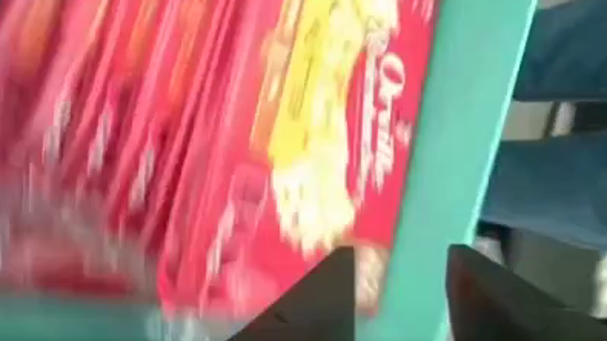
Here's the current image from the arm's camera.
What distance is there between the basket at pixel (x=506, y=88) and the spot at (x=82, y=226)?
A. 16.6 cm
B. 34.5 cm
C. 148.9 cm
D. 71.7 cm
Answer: A
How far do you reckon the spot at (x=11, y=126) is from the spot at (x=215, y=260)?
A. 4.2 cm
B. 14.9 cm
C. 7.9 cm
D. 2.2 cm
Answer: C
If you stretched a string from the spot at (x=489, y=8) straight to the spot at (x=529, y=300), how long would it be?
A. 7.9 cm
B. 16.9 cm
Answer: B
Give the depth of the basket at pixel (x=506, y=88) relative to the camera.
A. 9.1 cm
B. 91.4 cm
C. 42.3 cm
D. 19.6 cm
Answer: D
